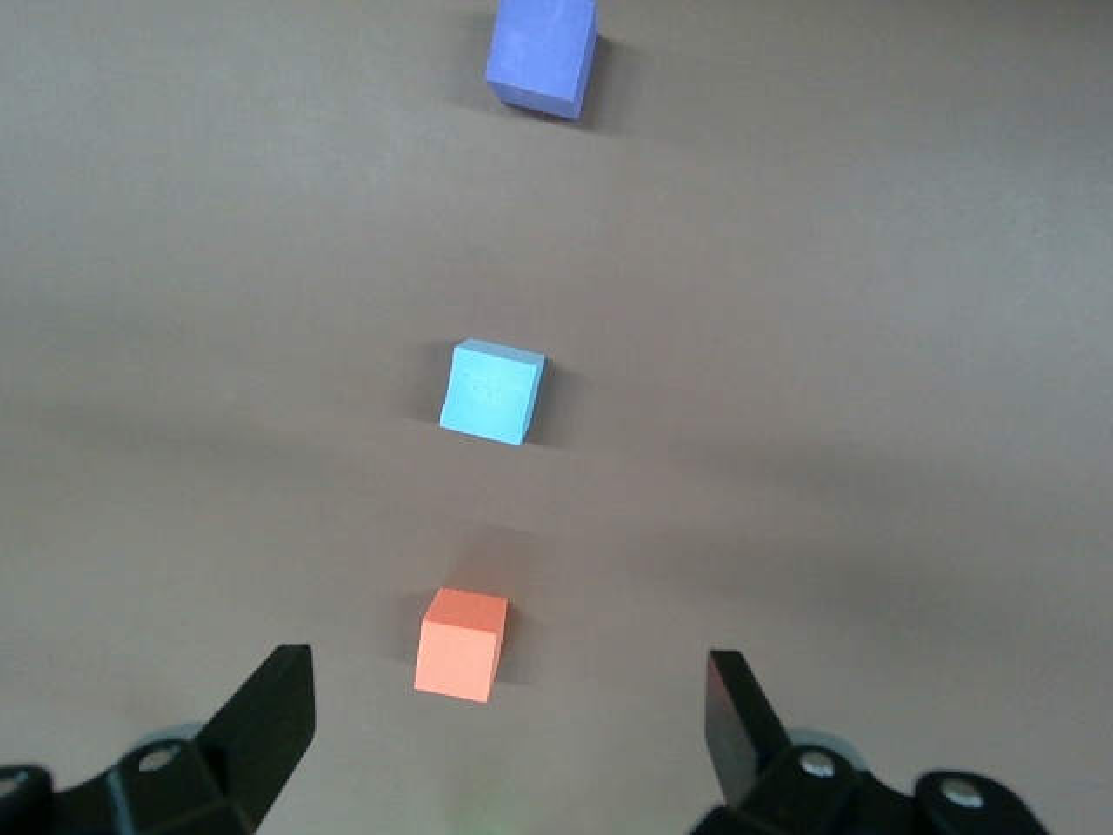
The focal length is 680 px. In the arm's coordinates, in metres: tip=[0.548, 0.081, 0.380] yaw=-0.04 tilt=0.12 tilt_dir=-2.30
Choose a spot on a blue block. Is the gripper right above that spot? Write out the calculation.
Blue block: at (491, 392)
Spot straight below the gripper: (577, 397)
Gap right in the image ≈ -0.060 m
Gap up in the image ≈ 0.014 m
Image right, in the arm's axes = (cos(yaw), sin(yaw)) = (cos(-0.04), sin(-0.04)) = (0.999, -0.040)
Image up, in the arm's axes = (-sin(yaw), cos(yaw)) = (0.040, 0.999)
Move = gap right × image right + gap up × image up = -0.060 × (0.999, -0.040) + 0.014 × (0.040, 0.999) = (-0.059, 0.016) m
Goal = tip + move = (0.548, 0.081) + (-0.059, 0.016) = (0.489, 0.097) m
Distance to move = √((-0.059)² + 0.016²) = 0.061 m
Lined up (within 0.02 m)? 0.061 ≥ 0.02, so no
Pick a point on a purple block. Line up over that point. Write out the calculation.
Purple block: at (541, 53)
Spot straight below the gripper: (577, 397)
Gap right in the image ≈ -0.019 m
Gap up in the image ≈ 0.235 m
Image right, in the arm's axes = (cos(yaw), sin(yaw)) = (cos(-0.04), sin(-0.04)) = (0.999, -0.040)
Image up, in the arm's axes = (-sin(yaw), cos(yaw)) = (0.040, 0.999)
Move = gap right × image right + gap up × image up = -0.019 × (0.999, -0.040) + 0.235 × (0.040, 0.999) = (-0.010, 0.236) m
Goal = tip + move = (0.548, 0.081) + (-0.010, 0.236) = (0.538, 0.317) m
Distance to move = √((-0.010)² + 0.236²) = 0.236 m
Already lined up (within 0.02 m)? 0.236 ≥ 0.02, so no
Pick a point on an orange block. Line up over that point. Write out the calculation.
Orange block: at (461, 642)
Spot straight below the gripper: (577, 397)
Gap right in the image ≈ -0.091 m
Gap up in the image ≈ -0.189 m
Image right, in the arm's axes = (cos(yaw), sin(yaw)) = (cos(-0.04), sin(-0.04)) = (0.999, -0.040)
Image up, in the arm's axes = (-sin(yaw), cos(yaw)) = (0.040, 0.999)
Move = gap right × image right + gap up × image up = -0.091 × (0.999, -0.040) + (-0.189) × (0.040, 0.999) = (-0.098, -0.185) m
Goal = tip + move = (0.548, 0.081) + (-0.098, -0.185) = (0.450, -0.104) m
Distance to move = √((-0.098)² + (-0.185)²) = 0.209 m
Already lined up (within 0.02 m)? 0.209 ≥ 0.02, so no
